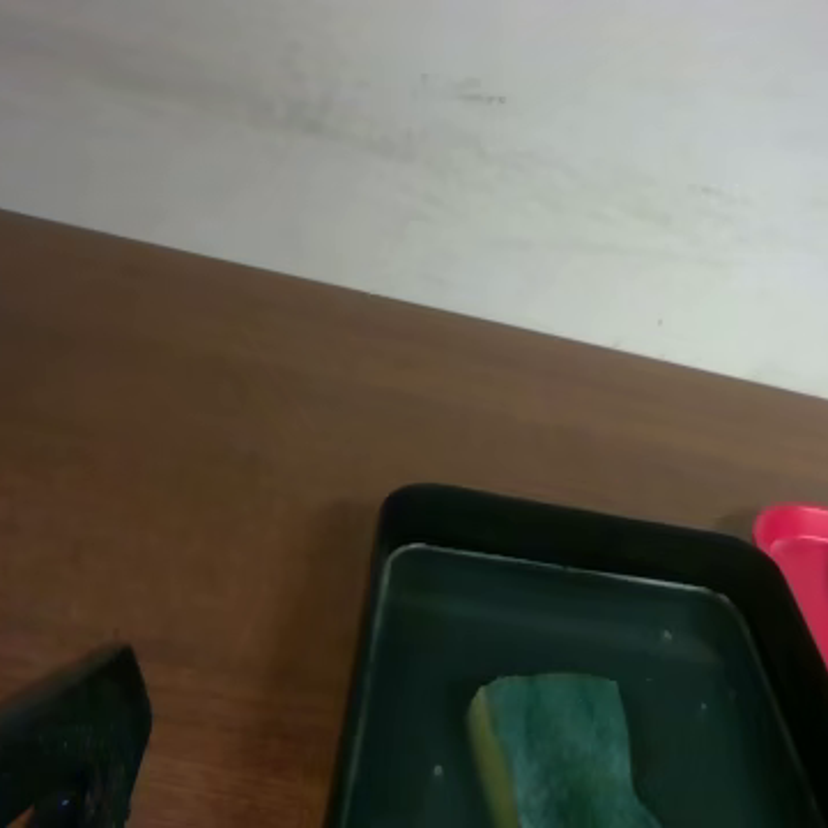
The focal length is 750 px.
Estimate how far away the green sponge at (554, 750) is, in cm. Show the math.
Real size: about 5.5 cm
Opposite edges: (474, 750), (629, 750)
Size in the image = 629 - 474 = 155 px
Depth = focal length * real size / size in the image = 750 * 5.5 / 155 = 26.6 cm
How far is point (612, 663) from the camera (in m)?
0.326
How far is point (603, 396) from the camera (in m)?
0.559
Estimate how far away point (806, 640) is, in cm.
32.5
